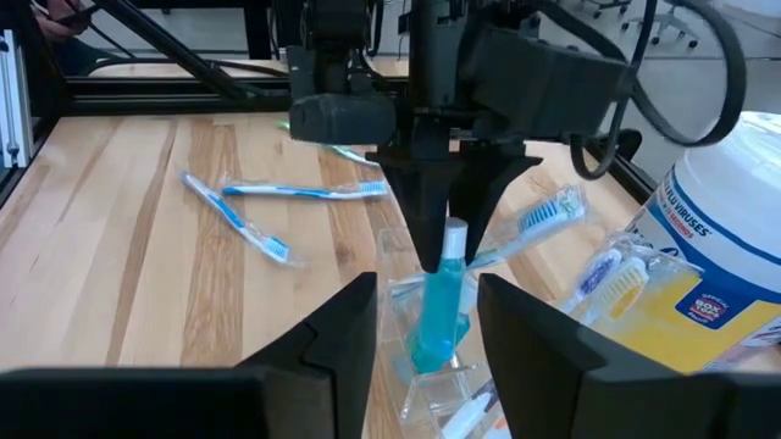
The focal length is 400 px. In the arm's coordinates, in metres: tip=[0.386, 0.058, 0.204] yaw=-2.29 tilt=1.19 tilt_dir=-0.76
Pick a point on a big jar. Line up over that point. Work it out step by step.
Big jar: at (721, 262)
Going straight down, the gripper lands: below the picture
Error right in the picture ≈ 0.172 m
Error up in the picture ≈ 0.072 m
Picture right, in the arm's axes = (cos(yaw), sin(yaw)) = (cos(-2.29), sin(-2.29)) = (-0.659, -0.752)
Picture up, in the arm's axes = (-sin(yaw), cos(yaw)) = (0.752, -0.659)
Move = error right × picture right + error up × picture up = 0.172 × (-0.659, -0.752) + 0.072 × (0.752, -0.659) = (-0.059, -0.177) m
Target = tip + move = (0.386, 0.058) + (-0.059, -0.177) = (0.327, -0.119) m
Length of the move = √((-0.059)² + (-0.177)²) = 0.187 m
Lined up already (within 0.02 m)? 0.187 ≥ 0.02, so no
